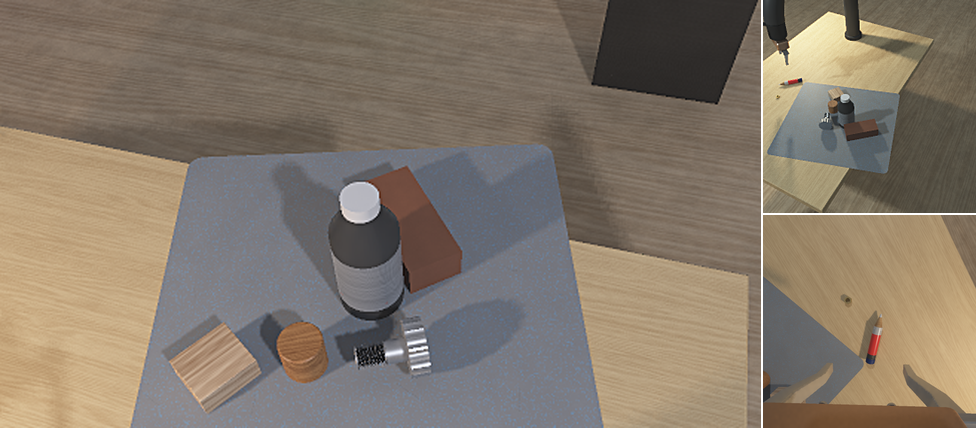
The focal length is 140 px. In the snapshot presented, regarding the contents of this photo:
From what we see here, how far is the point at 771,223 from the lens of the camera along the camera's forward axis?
0.813 feet

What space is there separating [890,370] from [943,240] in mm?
269

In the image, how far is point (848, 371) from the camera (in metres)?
0.283

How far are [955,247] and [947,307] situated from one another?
110mm

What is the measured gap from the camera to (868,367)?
28.1 centimetres

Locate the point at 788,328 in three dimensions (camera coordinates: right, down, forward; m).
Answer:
(-0.158, 0.014, 0.273)

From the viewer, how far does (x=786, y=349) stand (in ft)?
0.916

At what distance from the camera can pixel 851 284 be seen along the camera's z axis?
0.259 metres

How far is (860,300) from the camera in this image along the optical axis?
263 mm

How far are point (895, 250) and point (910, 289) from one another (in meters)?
0.077

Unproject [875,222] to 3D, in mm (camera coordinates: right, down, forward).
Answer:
(11, -176, 243)

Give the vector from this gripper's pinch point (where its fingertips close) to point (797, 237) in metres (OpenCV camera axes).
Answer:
(-0.127, -0.197, 0.112)

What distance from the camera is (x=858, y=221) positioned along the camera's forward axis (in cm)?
24.4

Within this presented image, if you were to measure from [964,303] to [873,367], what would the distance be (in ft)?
0.729

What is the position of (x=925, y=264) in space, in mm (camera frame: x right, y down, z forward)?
(106, -107, 251)

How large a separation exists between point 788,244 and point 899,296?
8.77 inches

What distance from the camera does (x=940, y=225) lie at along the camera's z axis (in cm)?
24.1

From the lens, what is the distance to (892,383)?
28.5 cm

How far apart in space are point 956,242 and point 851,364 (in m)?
1.121
